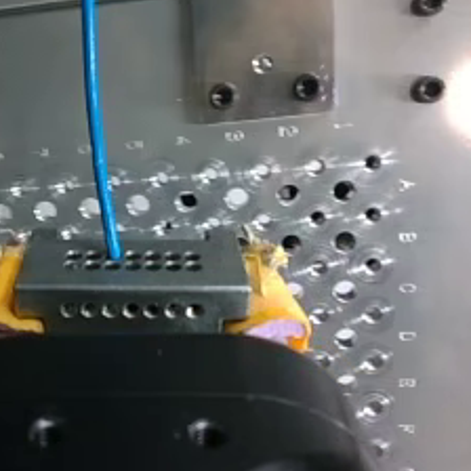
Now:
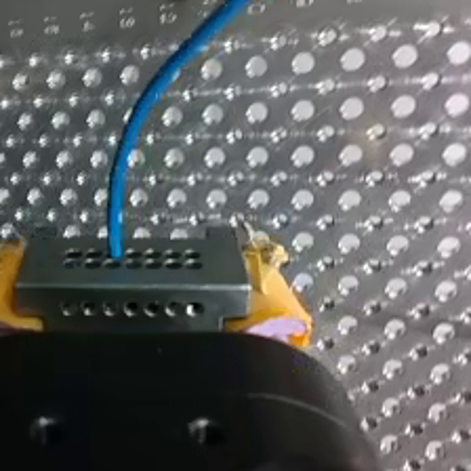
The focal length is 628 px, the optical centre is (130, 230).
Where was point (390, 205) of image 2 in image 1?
hidden
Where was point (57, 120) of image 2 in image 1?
out of view
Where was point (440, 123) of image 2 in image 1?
hidden
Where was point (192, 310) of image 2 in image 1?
moved
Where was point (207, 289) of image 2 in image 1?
moved
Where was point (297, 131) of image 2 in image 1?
out of view
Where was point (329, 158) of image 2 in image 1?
out of view
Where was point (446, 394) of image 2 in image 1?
out of view
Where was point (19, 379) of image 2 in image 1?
on the gripper
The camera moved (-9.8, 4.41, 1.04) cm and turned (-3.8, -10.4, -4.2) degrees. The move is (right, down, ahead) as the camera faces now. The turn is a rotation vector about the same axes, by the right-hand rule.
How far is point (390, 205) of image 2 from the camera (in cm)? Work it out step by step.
Match in image 1: hidden, so can't triangulate
Depth by eye ≈ 27.5 cm
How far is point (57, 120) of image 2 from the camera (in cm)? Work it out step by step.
Match in image 1: out of view, so can't triangulate
Depth by eye ≈ 32.4 cm
